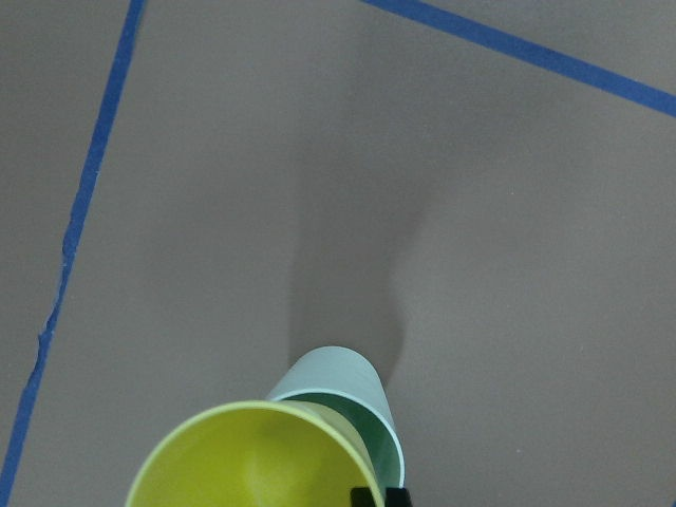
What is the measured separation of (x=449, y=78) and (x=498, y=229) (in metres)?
0.088

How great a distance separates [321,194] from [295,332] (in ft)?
0.278

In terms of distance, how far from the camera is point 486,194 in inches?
10.82

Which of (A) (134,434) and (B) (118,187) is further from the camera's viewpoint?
(A) (134,434)

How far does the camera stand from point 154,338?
304 mm

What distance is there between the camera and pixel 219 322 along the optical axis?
299 mm

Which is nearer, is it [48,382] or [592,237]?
[592,237]

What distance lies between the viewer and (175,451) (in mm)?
173

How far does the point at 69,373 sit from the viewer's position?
312 millimetres

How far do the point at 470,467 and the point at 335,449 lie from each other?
14.0 cm

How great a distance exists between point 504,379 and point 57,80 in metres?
0.315

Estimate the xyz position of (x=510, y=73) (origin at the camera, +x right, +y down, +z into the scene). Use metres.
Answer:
(0.093, -0.096, 0.263)

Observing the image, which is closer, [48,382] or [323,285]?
[323,285]

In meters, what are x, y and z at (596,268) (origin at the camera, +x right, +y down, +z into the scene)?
(0.147, 0.010, 0.278)

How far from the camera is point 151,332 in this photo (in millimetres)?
303

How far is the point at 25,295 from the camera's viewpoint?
1.000 ft

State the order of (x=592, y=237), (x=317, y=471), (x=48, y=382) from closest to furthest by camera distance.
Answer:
(x=317, y=471) → (x=592, y=237) → (x=48, y=382)

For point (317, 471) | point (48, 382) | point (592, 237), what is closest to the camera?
point (317, 471)

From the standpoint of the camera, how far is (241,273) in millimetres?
293

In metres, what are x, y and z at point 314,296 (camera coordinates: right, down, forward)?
(-0.014, 0.027, 0.292)

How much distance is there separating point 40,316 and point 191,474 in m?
0.186

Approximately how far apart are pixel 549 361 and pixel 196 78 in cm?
26.2

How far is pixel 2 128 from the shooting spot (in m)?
0.288
